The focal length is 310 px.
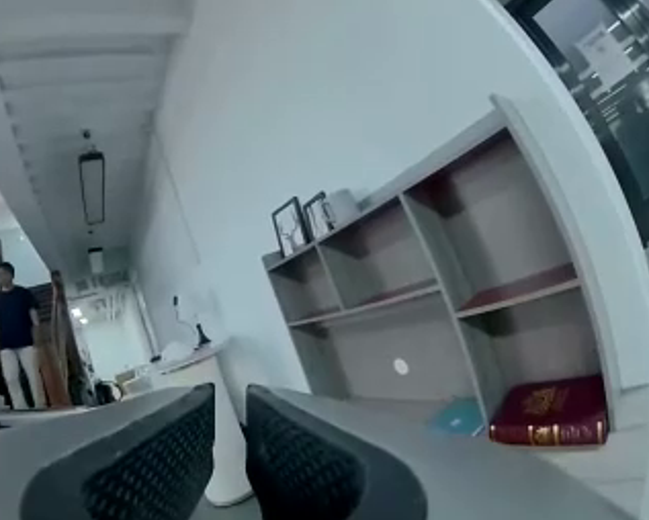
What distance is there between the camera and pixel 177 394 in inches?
3.64

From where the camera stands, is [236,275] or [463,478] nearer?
[463,478]

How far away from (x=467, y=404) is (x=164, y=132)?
2.40 meters

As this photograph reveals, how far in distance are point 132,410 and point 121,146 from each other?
9.671 ft

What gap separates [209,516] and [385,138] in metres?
1.66

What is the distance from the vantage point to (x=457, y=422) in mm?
701

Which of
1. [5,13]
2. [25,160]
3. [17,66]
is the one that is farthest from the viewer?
[25,160]

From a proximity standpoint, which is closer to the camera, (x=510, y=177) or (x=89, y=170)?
(x=510, y=177)

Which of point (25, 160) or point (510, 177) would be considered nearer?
point (510, 177)

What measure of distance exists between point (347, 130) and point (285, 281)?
1.890 ft

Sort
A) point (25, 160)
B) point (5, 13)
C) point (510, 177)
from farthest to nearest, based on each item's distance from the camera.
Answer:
point (25, 160)
point (5, 13)
point (510, 177)

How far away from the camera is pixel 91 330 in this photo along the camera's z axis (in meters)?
3.65

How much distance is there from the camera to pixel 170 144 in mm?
1950

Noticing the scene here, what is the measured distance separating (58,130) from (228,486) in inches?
103.64

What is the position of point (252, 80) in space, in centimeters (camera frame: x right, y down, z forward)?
(-25.9, -73.1, 112.0)

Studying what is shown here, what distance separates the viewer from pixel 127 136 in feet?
7.07

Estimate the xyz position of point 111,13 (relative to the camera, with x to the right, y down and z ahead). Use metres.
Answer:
(-1.002, -1.282, 1.046)

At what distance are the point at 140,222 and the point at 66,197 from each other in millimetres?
936

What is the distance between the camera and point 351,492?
7.0cm

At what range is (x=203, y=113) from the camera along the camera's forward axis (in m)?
1.49

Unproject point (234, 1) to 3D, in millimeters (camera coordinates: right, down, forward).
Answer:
(-319, -1117, 1042)

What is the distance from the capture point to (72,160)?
203.5cm

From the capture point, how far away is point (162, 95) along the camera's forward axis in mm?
1884
